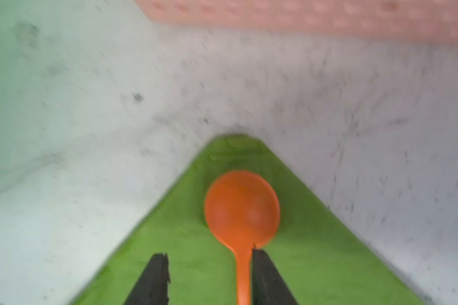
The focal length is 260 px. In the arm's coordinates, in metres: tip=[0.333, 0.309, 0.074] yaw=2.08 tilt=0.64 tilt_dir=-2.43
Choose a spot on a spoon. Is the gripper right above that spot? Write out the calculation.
Spoon: pixel (243, 208)
Where the gripper would land: (217, 227)
Offset right in the picture ≈ 0.014 m
Offset up in the picture ≈ 0.011 m
Picture right, in the arm's axes = (cos(yaw), sin(yaw)) = (cos(2.08), sin(2.08)) = (-0.487, 0.873)
Picture up, in the arm's axes = (-sin(yaw), cos(yaw)) = (-0.873, -0.487)
Move = offset right · picture right + offset up · picture up = 0.014 · (-0.487, 0.873) + 0.011 · (-0.873, -0.487) = (-0.016, 0.007) m
New position = tip + move = (0.333, 0.309) + (-0.016, 0.007) = (0.317, 0.316) m
Length of the move = √((-0.016)² + 0.007²) = 0.017 m
Lined up (within 0.02 m)? 0.017 < 0.02, so yes
